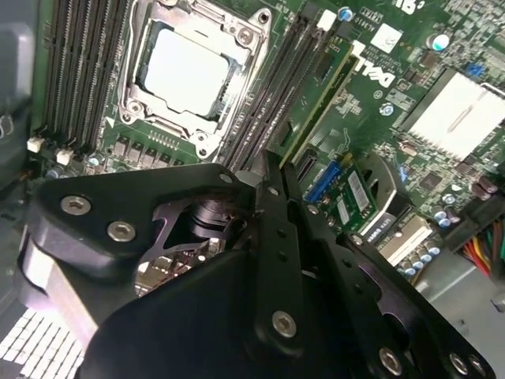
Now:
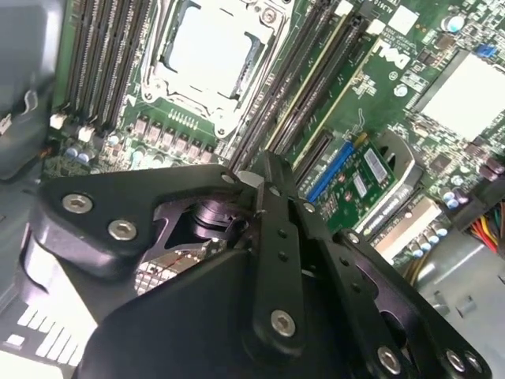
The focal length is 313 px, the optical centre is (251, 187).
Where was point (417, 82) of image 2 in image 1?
[403, 101]
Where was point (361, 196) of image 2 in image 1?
[343, 223]
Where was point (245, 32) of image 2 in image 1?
[220, 54]
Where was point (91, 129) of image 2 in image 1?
[70, 152]
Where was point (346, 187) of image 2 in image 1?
[330, 211]
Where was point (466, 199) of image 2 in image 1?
[458, 218]
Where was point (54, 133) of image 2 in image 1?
[34, 155]
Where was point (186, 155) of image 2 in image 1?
hidden
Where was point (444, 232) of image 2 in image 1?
[437, 251]
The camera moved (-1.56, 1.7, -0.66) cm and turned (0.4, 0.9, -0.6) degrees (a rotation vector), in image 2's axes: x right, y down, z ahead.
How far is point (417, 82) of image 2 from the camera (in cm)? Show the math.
Match in image 1: (403, 101)
Lens distortion: small
Without the rotation = (403, 101) rotated by (-0.4, -0.9, 0.6) degrees = (398, 106)
Shift in y = 106 − 82 = 24 px
Pixels from centre = 106 − 187 = -81 px
Depth = (focal length × move down − pixels from centre × move ahead) / shift = (313 × 1.7 − (-81) × (-0.66)) / 24 = (532.1 − 53.46) / 24 = 478.64 / 24 = 19.9 cm
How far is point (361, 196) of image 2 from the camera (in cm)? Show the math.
Match in image 1: (343, 223)
Lens distortion: small
Without the rotation = (343, 223) rotated by (-0.4, -0.9, 0.6) degrees = (337, 226)
Shift in y = 226 − 196 = 30 px
Pixels from centre = 226 − 187 = 39 px
Depth = (focal length × move down − pixels from centre × move ahead) / shift = (313 × 1.7 − 39 × (-0.66)) / 30 = (532.1 − (-25.74)) / 30 = 557.84 / 30 = 18.6 cm
